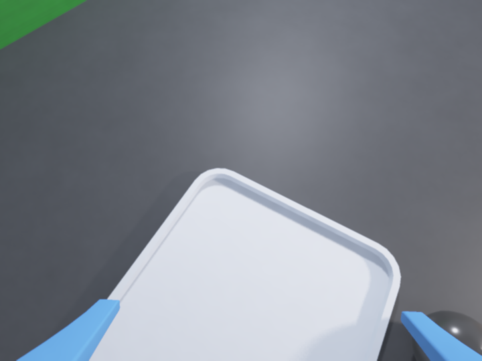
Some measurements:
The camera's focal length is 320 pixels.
closer to the fingers: the spot at [63, 230] or the tray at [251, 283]
=> the tray
Along the approach axis, how far is the ball ahead of the jaws?
=> approximately 13.8cm
up or down in the cam view to aim at the ball
=> down
Is the ball on the left or right of the gripper as seen in the photo?
=> right
fingertips to the spot at [93, 184], forward component along the approach axis only?
=> approximately 28.9cm
The spot at [237, 202]: how far in front of the fingers, along the direction the hand points?
=> approximately 27.2cm
